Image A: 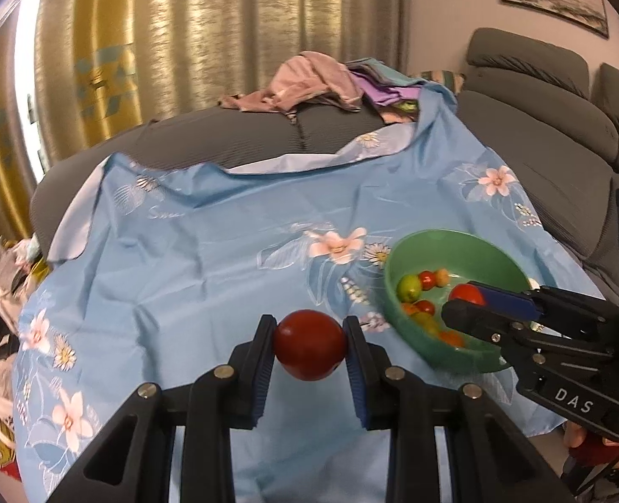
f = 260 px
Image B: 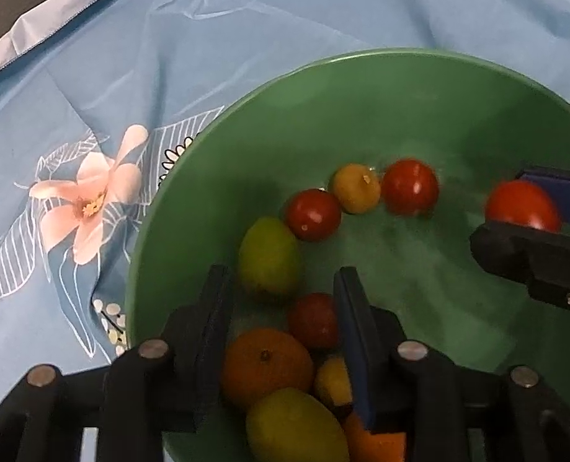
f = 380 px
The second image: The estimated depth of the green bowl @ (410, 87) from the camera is 17 cm.
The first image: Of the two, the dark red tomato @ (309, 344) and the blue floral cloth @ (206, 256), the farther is the blue floral cloth.
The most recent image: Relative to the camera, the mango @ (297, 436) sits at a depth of 12 cm.
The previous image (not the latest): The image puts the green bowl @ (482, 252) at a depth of 32 cm.
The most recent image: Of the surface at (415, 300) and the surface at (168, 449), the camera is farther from the surface at (415, 300).
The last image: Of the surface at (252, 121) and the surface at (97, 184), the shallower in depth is the surface at (252, 121).
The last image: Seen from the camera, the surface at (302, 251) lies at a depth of 20 cm.
